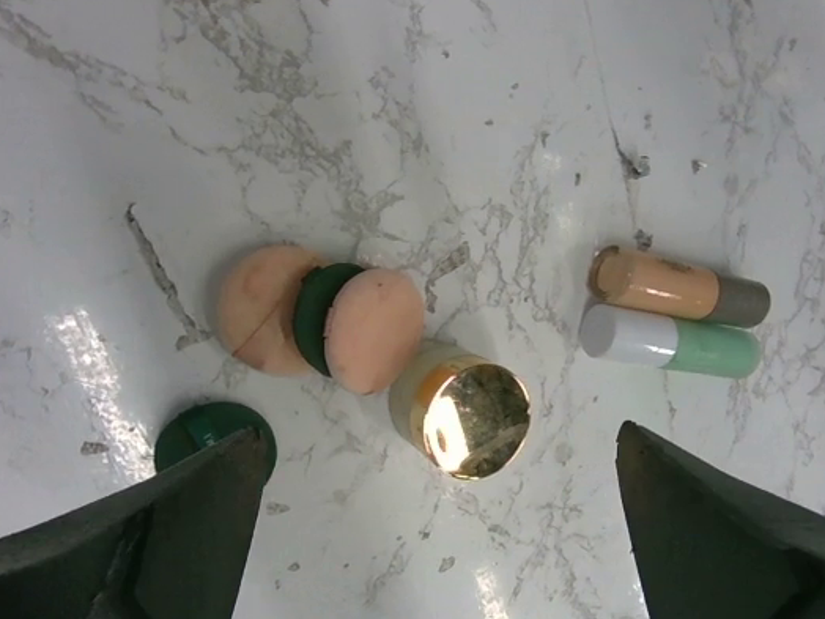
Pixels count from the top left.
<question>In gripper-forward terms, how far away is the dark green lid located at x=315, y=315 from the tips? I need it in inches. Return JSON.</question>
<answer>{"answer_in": 3.9}</answer>
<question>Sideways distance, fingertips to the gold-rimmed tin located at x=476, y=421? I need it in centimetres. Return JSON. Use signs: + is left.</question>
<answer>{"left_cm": -1.6}</answer>
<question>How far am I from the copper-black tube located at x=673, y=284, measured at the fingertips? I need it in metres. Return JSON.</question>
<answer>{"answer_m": 0.231}</answer>
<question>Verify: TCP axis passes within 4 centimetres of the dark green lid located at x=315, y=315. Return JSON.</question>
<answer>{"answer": false}</answer>
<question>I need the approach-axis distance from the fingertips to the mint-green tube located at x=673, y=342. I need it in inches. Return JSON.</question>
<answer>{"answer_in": 5.7}</answer>
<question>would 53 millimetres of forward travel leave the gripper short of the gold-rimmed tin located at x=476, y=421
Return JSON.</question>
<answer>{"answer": true}</answer>
